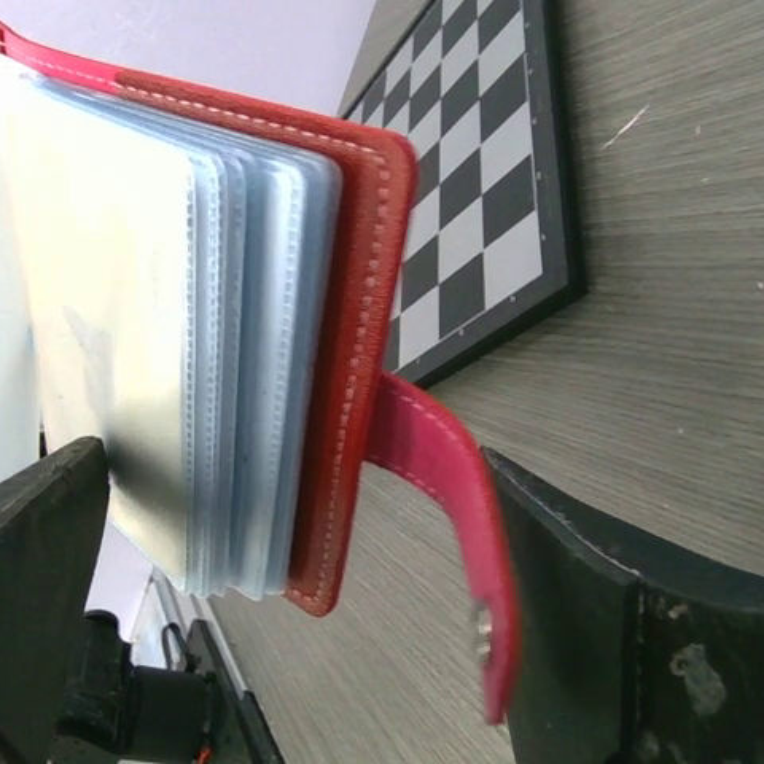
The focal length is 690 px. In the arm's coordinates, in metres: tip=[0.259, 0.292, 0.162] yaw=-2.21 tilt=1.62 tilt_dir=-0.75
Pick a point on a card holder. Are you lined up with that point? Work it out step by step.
Card holder: pixel (379, 422)
Where the gripper would land if lowered straight down: (736, 614)
Offset right in the image ≈ 0.034 m (measured in the arm's xy plane; from this camera angle, the point appears left of the landing spot)
Offset up in the image ≈ -0.015 m (measured in the arm's xy plane; from this camera angle, the point appears above the landing spot)
Image right, in the arm's axes = (cos(yaw), sin(yaw)) = (cos(-2.21), sin(-2.21)) = (-0.597, -0.803)
Image up, in the arm's axes = (-sin(yaw), cos(yaw)) = (0.803, -0.597)
Move = offset right × image right + offset up × image up = 0.034 × (-0.597, -0.803) + (-0.015) × (0.803, -0.597) = (-0.032, -0.018) m
New position = tip + move = (0.259, 0.292) + (-0.032, -0.018) = (0.227, 0.274) m
Length of the move = √((-0.032)² + (-0.018)²) = 0.037 m
Lined up (within 0.02 m)? 0.037 ≥ 0.02, so no
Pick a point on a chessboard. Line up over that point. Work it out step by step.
Chessboard: pixel (463, 88)
Where the gripper would land if lowered straight down: (736, 614)
Offset right in the image ≈ 0.014 m (measured in the arm's xy plane; from this camera angle, the point appears left of the landing spot)
Offset up in the image ≈ 0.320 m
Image right, in the arm's axes = (cos(yaw), sin(yaw)) = (cos(-2.21), sin(-2.21)) = (-0.597, -0.803)
Image up, in the arm's axes = (-sin(yaw), cos(yaw)) = (0.803, -0.597)
Move = offset right × image right + offset up × image up = 0.014 × (-0.597, -0.803) + 0.320 × (0.803, -0.597) = (0.249, -0.202) m
New position = tip + move = (0.259, 0.292) + (0.249, -0.202) = (0.508, 0.090) m
Length of the move = √(0.249² + (-0.202)²) = 0.321 m
Lined up before moving (within 0.02 m)? 0.321 ≥ 0.02, so no
